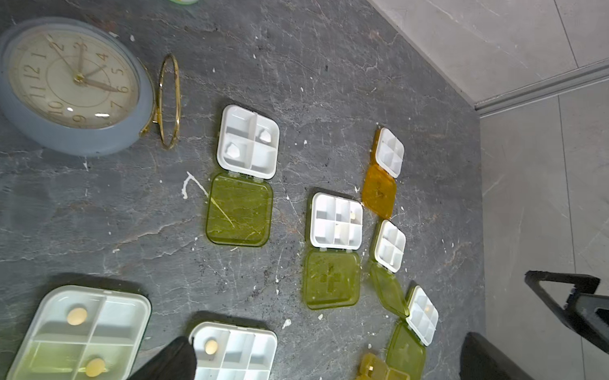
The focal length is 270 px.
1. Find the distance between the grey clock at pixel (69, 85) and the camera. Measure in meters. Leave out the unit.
0.199
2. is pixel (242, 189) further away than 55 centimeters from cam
nope
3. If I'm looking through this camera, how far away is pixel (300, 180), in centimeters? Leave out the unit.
35.9
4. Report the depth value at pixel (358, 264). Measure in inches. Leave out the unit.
15.5
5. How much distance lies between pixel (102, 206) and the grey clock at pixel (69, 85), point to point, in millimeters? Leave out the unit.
88
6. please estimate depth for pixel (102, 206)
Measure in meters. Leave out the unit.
0.237
